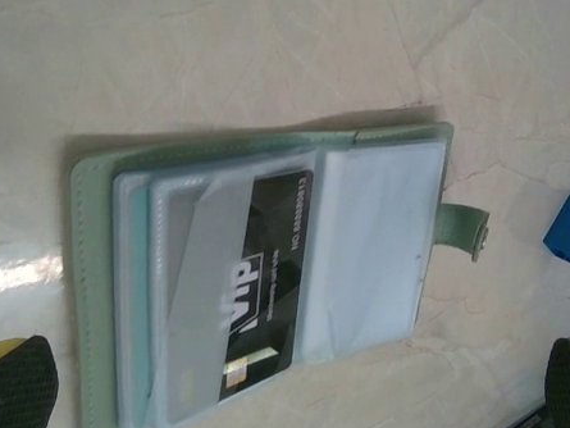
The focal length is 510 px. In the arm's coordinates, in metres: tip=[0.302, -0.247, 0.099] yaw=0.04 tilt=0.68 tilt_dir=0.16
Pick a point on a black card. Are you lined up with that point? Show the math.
Black card: pixel (265, 277)
Spot straight below the gripper: (148, 232)
Gap right in the picture ≈ 0.039 m
Gap up in the picture ≈ -0.031 m
Picture right, in the arm's axes = (cos(yaw), sin(yaw)) = (cos(0.04), sin(0.04)) = (0.999, 0.040)
Picture up, in the arm's axes = (-sin(yaw), cos(yaw)) = (-0.040, 0.999)
Move = gap right · picture right + gap up · picture up = 0.039 · (0.999, 0.040) + (-0.031) · (-0.040, 0.999) = (0.040, -0.029) m
Goal = tip + move = (0.302, -0.247) + (0.040, -0.029) = (0.342, -0.276) m
Distance to move = √(0.040² + (-0.029)²) = 0.049 m
Lined up (within 0.02 m)? 0.049 ≥ 0.02, so no
